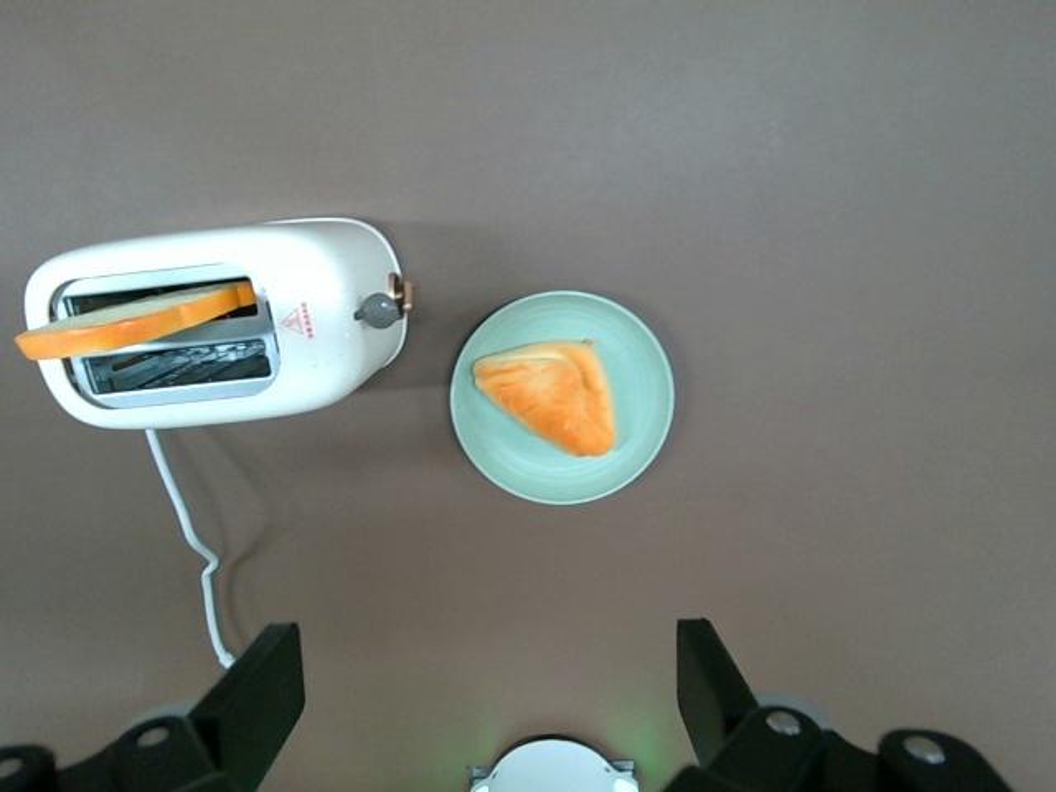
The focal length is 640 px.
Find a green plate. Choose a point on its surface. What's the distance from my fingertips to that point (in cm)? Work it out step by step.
Where the fingertips would meet: pixel (495, 616), depth ≈ 15.5 cm
Green plate: pixel (644, 439), depth ≈ 59.0 cm
Ahead = object depth - fingertip depth = 59.0 - 15.5 = 43.5 cm
Right of the fingertips ≈ 11.1 cm
Down from the fingertips ≈ -1.4 cm
Distance = √(ahead² + right² + down²) = √(43.5² + 11.1² + (-1.4)²) = 44.9 cm
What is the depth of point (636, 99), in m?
0.522
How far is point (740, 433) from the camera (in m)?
0.600
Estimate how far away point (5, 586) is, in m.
0.663
